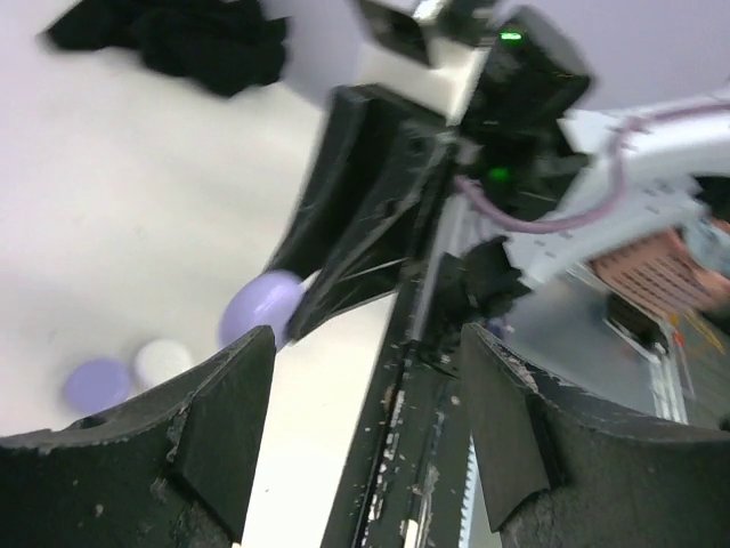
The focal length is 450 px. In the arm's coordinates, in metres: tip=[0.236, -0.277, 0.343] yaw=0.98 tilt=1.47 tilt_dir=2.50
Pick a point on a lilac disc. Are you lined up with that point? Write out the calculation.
Lilac disc: at (267, 301)
Going straight down, the gripper lands at: (200, 476)
Offset right in the picture ≈ -0.021 m (measured in the arm's xy plane; from this camera angle, the point appears right of the landing spot)
Offset up in the picture ≈ 0.038 m
Picture right, in the arm's axes = (cos(yaw), sin(yaw)) = (cos(0.98), sin(0.98)) = (0.557, 0.830)
Picture up, in the arm's axes = (-sin(yaw), cos(yaw)) = (-0.830, 0.557)
Move = offset right × picture right + offset up × picture up = -0.021 × (0.557, 0.830) + 0.038 × (-0.830, 0.557) = (-0.043, 0.004) m
Goal = tip + move = (0.236, -0.277) + (-0.043, 0.004) = (0.193, -0.273) m
Distance to move = √((-0.043)² + 0.004²) = 0.043 m
Lined up (within 0.02 m)? 0.043 ≥ 0.02, so no
